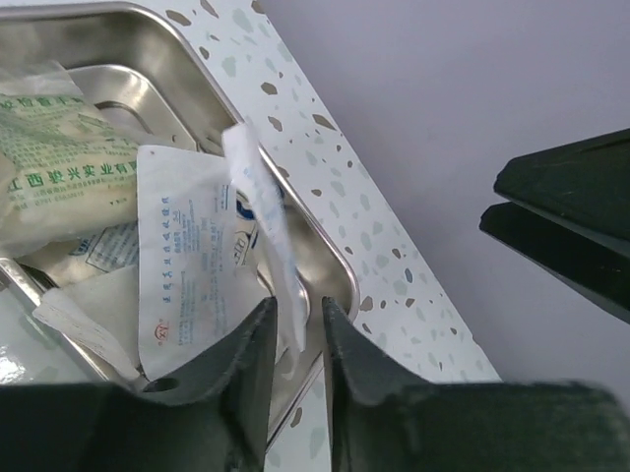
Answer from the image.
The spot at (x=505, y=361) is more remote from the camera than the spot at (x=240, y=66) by 12.7 centimeters.
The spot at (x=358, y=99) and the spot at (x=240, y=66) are 14.3 centimeters apart.
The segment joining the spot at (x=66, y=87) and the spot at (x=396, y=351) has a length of 31.1 centimeters.
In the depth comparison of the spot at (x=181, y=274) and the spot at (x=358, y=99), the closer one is the spot at (x=181, y=274).
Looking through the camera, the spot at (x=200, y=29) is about 32.4 centimeters away.
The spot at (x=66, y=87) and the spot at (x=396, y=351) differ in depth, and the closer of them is the spot at (x=66, y=87).
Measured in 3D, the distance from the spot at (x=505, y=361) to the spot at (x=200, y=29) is 48.9 centimeters.
